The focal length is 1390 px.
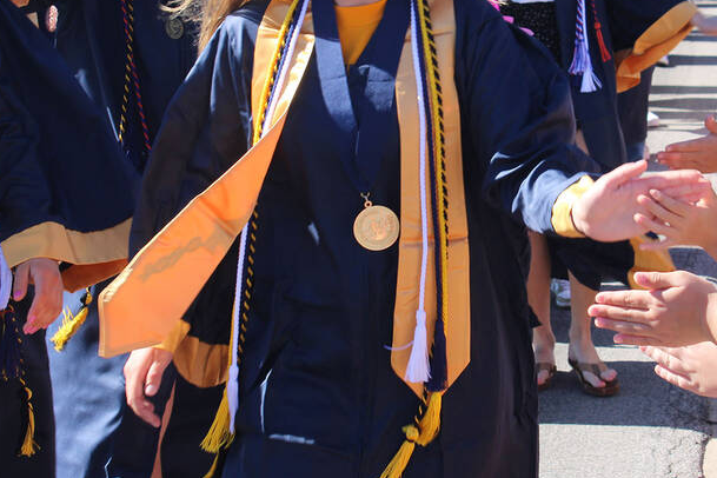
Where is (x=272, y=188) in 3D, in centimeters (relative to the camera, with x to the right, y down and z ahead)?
(-17, -10, 272)

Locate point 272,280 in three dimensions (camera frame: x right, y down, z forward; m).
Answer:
(-0.16, 0.08, 2.71)

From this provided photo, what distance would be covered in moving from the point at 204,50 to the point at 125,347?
2.07 feet

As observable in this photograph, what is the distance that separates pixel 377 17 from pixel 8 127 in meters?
0.91

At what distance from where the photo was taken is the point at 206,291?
9.26 feet

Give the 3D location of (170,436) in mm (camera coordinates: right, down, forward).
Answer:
(-526, 553, 3991)

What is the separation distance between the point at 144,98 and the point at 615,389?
213 centimetres

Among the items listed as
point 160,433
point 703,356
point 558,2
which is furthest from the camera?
point 558,2

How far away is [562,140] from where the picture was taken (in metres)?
2.62

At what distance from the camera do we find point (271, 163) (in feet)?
8.78

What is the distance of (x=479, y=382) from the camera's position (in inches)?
107

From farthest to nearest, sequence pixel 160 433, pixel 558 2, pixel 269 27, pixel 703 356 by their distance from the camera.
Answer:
pixel 558 2, pixel 160 433, pixel 269 27, pixel 703 356

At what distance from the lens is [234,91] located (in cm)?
278

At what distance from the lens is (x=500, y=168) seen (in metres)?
2.60

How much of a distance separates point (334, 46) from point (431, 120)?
0.24 meters

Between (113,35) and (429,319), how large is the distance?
1.60 meters

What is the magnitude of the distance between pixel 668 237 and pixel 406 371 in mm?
543

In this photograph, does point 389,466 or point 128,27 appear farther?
point 128,27

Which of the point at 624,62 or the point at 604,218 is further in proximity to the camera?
the point at 624,62

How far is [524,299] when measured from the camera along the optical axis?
281 cm

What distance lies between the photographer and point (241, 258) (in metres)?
2.73

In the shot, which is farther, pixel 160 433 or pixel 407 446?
pixel 160 433

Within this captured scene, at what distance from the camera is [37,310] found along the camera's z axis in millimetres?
3108
